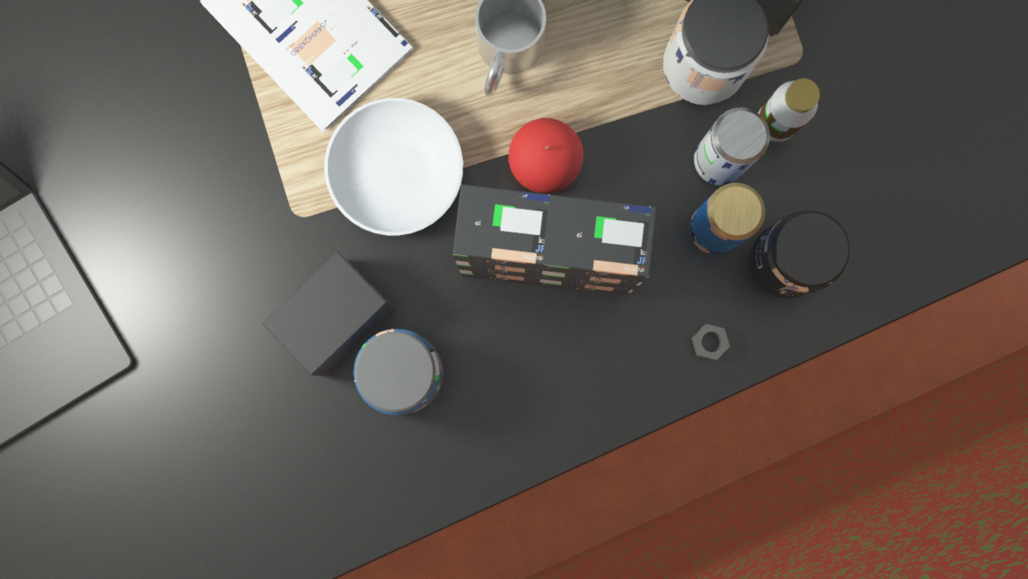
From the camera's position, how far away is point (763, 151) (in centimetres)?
124.3

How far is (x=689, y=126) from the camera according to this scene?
137.8 cm

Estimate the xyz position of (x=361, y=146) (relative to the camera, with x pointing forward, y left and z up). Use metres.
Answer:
(1.365, 0.155, 0.144)

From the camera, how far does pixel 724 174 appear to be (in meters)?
1.305

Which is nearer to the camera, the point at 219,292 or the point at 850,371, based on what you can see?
the point at 219,292

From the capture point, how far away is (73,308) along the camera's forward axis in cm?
135.0

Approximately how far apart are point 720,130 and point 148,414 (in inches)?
24.82

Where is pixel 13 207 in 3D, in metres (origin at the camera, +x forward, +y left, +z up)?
(1.358, 0.504, 0.082)

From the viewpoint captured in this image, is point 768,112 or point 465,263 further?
point 768,112

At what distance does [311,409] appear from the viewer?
135.5 centimetres

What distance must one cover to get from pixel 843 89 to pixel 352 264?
0.533 meters

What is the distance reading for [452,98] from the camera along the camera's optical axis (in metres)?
1.377

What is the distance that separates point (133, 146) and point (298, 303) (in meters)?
0.260

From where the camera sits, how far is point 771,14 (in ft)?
4.341

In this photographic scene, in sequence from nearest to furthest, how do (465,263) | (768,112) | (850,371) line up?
1. (465,263)
2. (768,112)
3. (850,371)

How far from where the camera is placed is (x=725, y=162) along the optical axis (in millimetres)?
1253

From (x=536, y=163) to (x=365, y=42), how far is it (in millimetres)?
226
